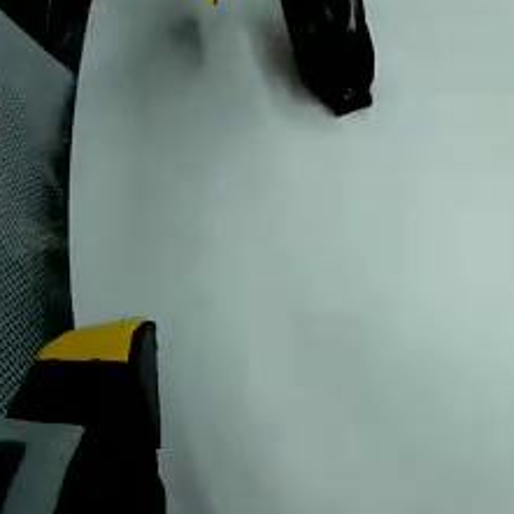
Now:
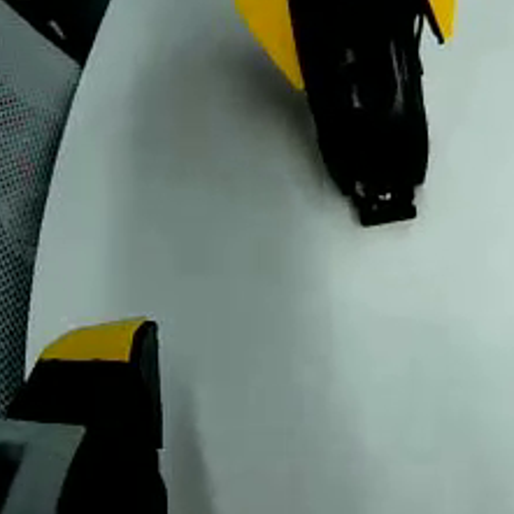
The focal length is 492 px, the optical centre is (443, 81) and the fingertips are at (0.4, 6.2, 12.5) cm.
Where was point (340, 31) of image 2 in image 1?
out of view
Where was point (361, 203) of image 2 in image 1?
[332, 101]
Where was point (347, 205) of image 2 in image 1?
[321, 105]
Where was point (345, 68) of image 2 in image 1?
out of view
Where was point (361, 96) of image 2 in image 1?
[331, 12]
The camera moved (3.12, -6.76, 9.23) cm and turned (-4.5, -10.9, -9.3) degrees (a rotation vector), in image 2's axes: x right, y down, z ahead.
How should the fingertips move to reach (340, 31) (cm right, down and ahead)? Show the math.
In image 1: out of view, so can't triangulate
Depth by eye ≈ 17.8 cm
Right of the camera = (x − centre x) × depth / focal length = (340 − 443) × 17.8 / 492 = -3.7 cm
Down from the camera = (y − centre y) × depth / focal length = (31 − 81) × 17.8 / 492 = -1.8 cm
From the fingertips = (right, down, depth) − fingertips = (-3.7, -1.8, 17.8) − (0.4, 6.2, 12.5) = (-4.1, -8.0, 5.3) cm
Between the fingers? no
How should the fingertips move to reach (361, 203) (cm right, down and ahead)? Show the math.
In image 1: (332, 101)
Lens distortion: small
With the camera's turn undone = (332, 101) rotated by (4.5, 10.9, 9.3) degrees = (428, 52)
Parallax in y = 52 − 203 = -151 px
Pixels from centre = 52 − 81 = -29 px
Depth = (focal length × move down − pixels from centre × move ahead) / parallax = (492 × (-6.76) − (-29) × 9.23) / (-151) = (-3325.92 − (-267.67)) / (-151) = -3058.25 / (-151) = 20.3 cm
Right of the camera ≈ -3.5 cm
Down from the camera ≈ 5.2 cm
From the fingertips = (right, down, depth) − fingertips = (-3.5, 5.2, 20.3) − (0.4, 6.2, 12.5) = (-3.9, -1.0, 7.8) cm
Between the fingers? no
